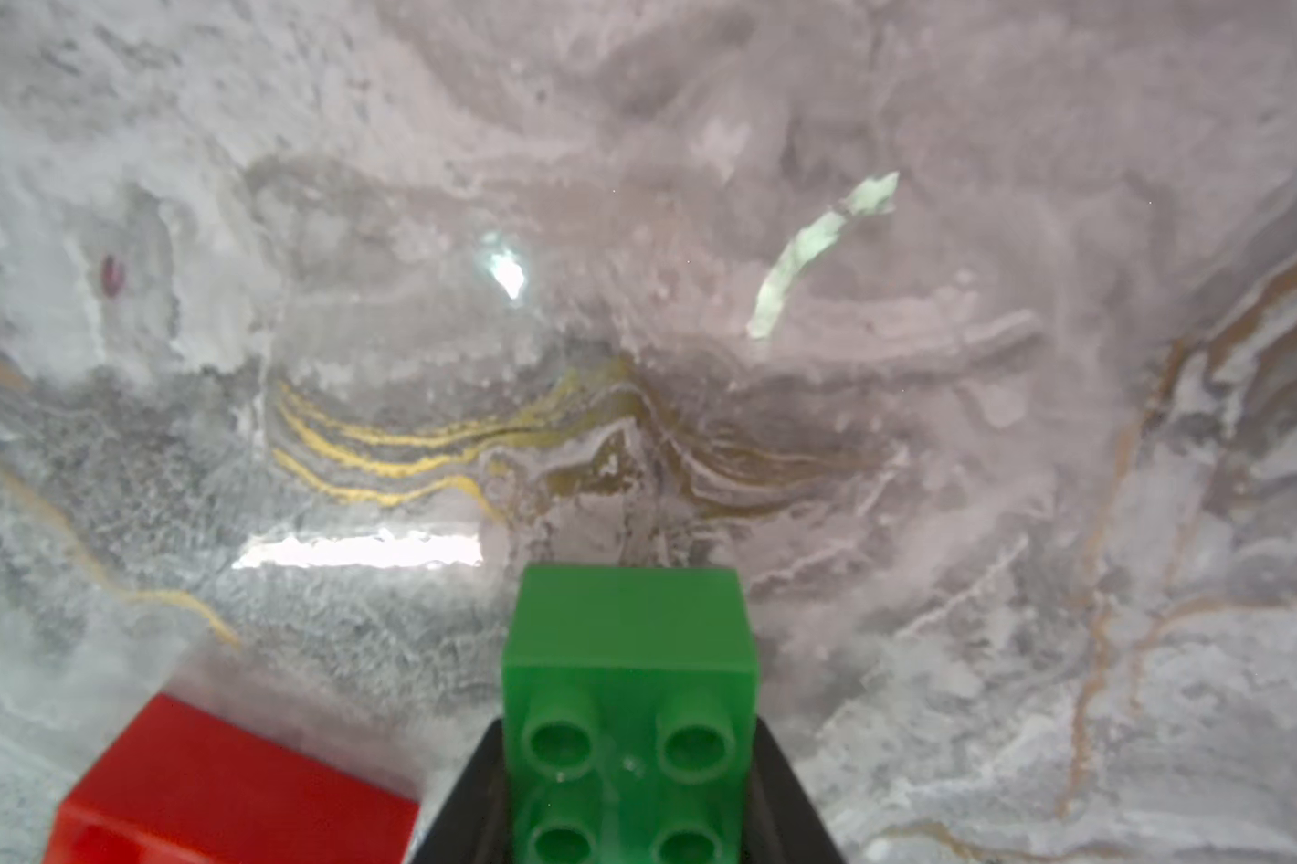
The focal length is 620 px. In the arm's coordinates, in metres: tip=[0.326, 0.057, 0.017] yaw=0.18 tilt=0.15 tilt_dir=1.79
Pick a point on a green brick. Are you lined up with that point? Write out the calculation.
Green brick: pixel (629, 651)
Going straight down, the gripper lands at: (623, 753)
Error right in the image ≈ 0.001 m
Error up in the image ≈ 0.028 m
Image right, in the arm's axes = (cos(yaw), sin(yaw)) = (cos(0.18), sin(0.18)) = (0.984, 0.179)
Image up, in the arm's axes = (-sin(yaw), cos(yaw)) = (-0.179, 0.984)
Move = error right × image right + error up × image up = 0.001 × (0.984, 0.179) + 0.028 × (-0.179, 0.984) = (-0.004, 0.028) m
New position = tip + move = (0.326, 0.057) + (-0.004, 0.028) = (0.322, 0.085) m
Length of the move = √((-0.004)² + 0.028²) = 0.028 m
Lined up (within 0.02 m)? 0.028 ≥ 0.02, so no
